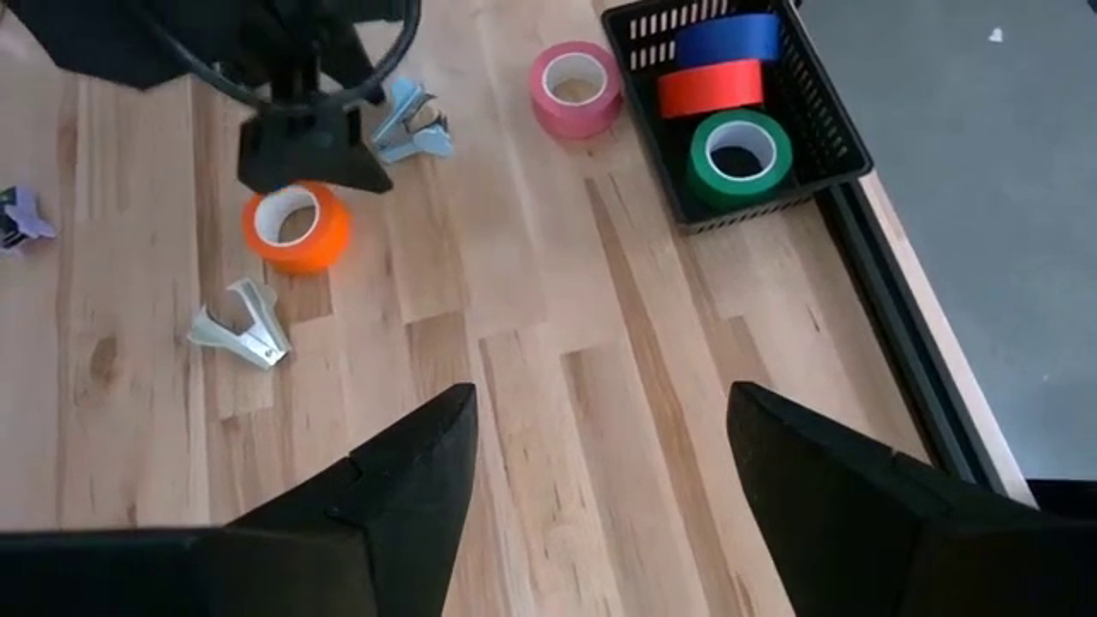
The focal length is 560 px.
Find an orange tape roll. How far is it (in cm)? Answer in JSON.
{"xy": [305, 254], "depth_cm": 34.6}
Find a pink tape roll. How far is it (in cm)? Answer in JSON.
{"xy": [573, 60], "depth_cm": 37.7}
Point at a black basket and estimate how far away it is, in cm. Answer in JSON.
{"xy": [832, 160], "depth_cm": 32.5}
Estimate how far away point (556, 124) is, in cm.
37.2
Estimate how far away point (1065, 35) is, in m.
1.357
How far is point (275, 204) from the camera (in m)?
0.361
